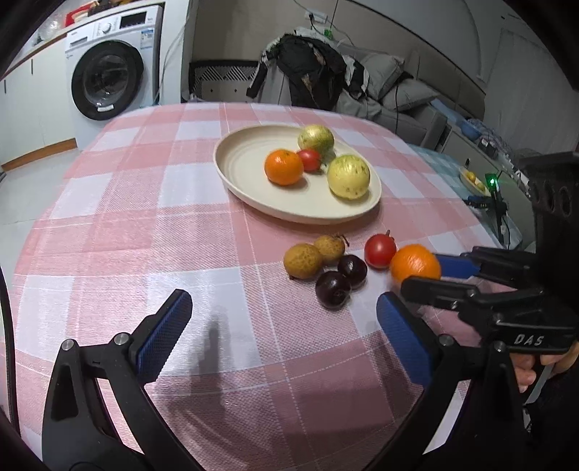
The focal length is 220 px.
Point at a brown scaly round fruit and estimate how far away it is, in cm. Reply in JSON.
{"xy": [302, 260], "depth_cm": 15.3}
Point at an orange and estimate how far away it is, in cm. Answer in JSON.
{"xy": [284, 166], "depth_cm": 21.7}
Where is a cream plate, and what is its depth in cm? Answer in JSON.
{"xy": [308, 201], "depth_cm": 22.7}
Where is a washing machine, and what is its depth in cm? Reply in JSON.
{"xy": [123, 89], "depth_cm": 81.6}
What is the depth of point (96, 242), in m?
0.144
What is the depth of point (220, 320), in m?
0.132
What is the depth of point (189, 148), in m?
0.270
